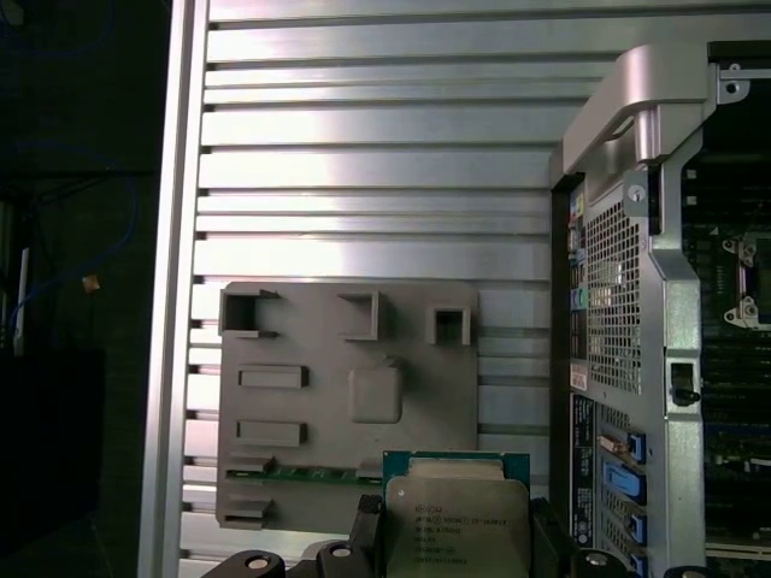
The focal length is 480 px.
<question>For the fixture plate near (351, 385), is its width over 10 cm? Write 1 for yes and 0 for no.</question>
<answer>1</answer>
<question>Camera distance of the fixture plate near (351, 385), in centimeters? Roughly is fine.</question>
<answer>26 cm</answer>
